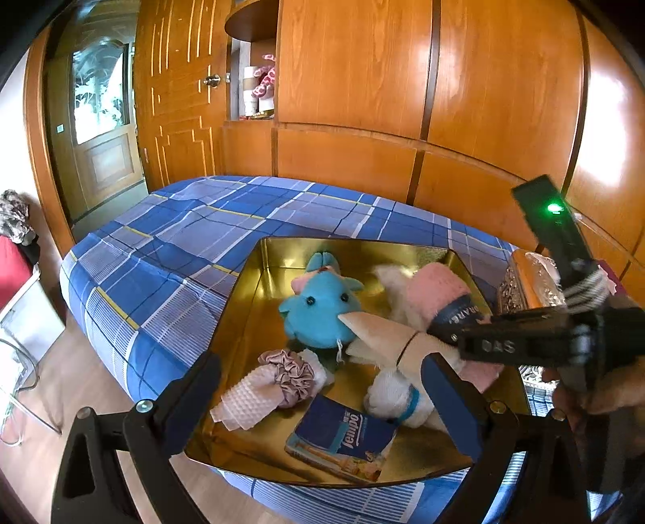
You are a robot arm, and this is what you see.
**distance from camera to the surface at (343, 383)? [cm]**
22 cm from the camera.

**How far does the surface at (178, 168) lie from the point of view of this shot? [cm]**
Approximately 126 cm.

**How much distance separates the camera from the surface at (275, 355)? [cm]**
The camera is 19 cm from the surface at (275, 355).

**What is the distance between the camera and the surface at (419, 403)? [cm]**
I'd estimate 16 cm.

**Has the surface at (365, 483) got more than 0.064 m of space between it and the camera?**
Yes

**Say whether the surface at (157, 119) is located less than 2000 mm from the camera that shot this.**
Yes

